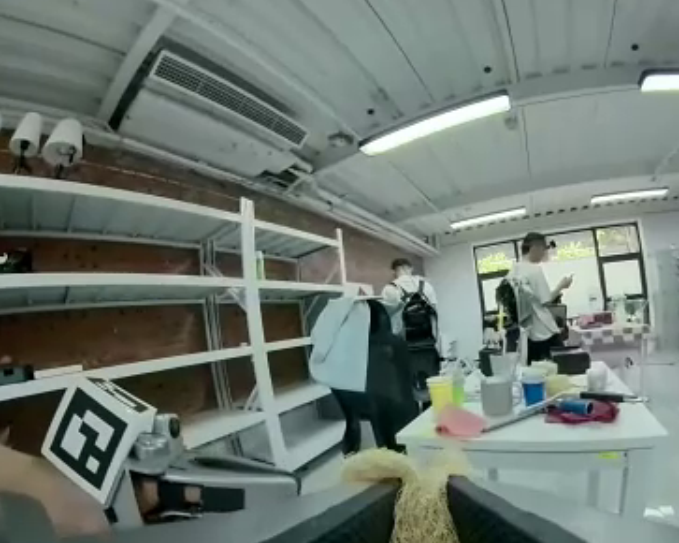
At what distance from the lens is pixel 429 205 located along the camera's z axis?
13.481 ft

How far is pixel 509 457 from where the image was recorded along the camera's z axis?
16.55 inches

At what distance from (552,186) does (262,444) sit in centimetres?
453.4

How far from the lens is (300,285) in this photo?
7.623 feet

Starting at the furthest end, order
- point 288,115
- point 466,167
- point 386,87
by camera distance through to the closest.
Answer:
point 466,167
point 288,115
point 386,87

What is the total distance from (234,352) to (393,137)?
1927mm

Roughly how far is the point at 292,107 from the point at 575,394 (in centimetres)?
272.9

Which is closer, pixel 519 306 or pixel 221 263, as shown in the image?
pixel 519 306

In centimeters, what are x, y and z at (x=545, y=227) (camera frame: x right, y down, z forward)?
(365.1, -99.0, 433.0)

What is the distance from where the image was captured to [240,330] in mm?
2432

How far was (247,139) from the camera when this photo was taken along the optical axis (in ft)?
7.371

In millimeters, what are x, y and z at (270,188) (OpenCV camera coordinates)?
(-697, -827, 2944)

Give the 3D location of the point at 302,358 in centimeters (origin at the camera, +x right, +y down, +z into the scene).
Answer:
(-41.0, 87.7, 289.2)

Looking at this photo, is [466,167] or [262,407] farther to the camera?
[466,167]

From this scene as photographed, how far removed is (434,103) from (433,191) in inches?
71.03

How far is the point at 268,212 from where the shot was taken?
304.1cm

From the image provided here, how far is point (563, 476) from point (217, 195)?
11.069 ft

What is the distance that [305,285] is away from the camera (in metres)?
2.366

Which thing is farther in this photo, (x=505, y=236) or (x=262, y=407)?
(x=505, y=236)

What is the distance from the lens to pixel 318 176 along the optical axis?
10.417ft

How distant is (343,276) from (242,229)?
1.071 metres

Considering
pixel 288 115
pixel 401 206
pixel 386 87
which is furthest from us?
pixel 401 206

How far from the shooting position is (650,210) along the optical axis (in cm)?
320.4
